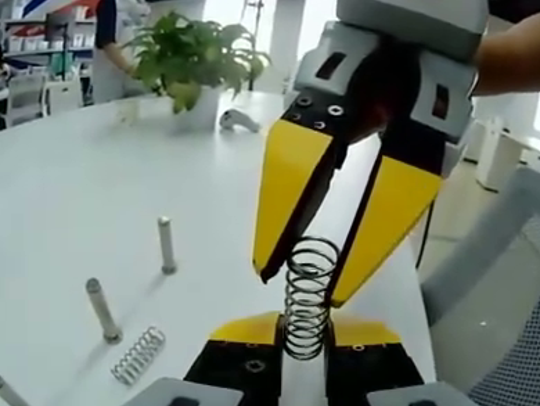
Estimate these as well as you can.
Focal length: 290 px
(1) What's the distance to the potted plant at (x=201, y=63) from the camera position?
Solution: Close to 0.666m.
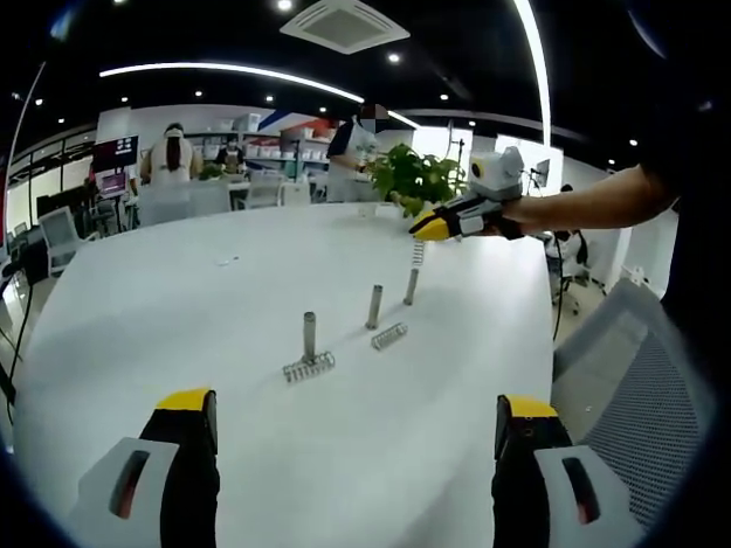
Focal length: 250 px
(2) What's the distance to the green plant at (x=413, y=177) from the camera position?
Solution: Close to 0.822m.
